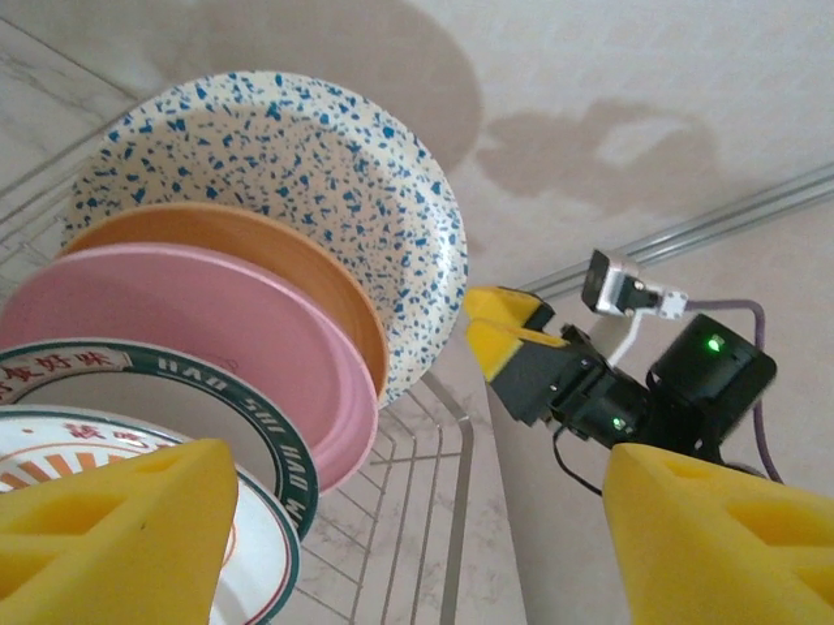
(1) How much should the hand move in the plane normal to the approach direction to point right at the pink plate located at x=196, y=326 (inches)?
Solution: 4.6in left, 2.5in down.
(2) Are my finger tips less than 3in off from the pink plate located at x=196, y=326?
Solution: No.
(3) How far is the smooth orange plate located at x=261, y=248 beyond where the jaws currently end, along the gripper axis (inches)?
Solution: Roughly 6.8in.
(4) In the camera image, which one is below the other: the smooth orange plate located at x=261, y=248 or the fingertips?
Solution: The fingertips.
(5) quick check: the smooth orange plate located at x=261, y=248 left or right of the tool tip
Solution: Left.
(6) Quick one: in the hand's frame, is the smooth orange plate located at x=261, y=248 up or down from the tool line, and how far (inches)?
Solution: 1.1in down.
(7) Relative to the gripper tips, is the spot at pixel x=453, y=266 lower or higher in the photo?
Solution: Higher.
